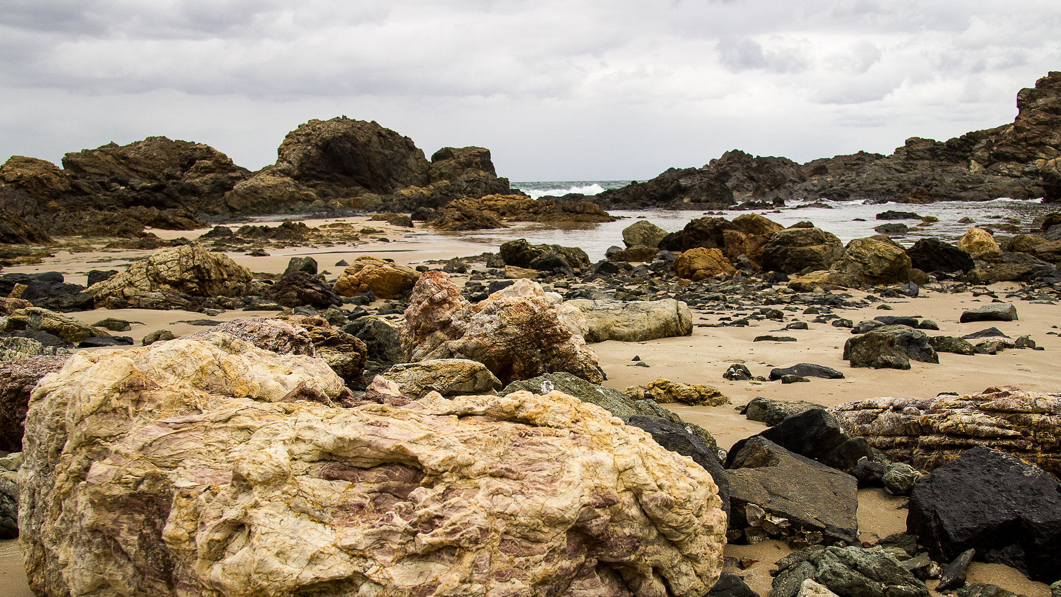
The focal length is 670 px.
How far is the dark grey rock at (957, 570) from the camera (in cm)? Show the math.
Edges: (973, 549), (935, 589)
Real size ≈ 24.9 cm
Size in the image = sqrt((973 - 935)^2 + (589 - 549)^2) = 55 px
Depth = focal length * real size / size in the image = 670 * 24.9 / 55 = 303.3 cm
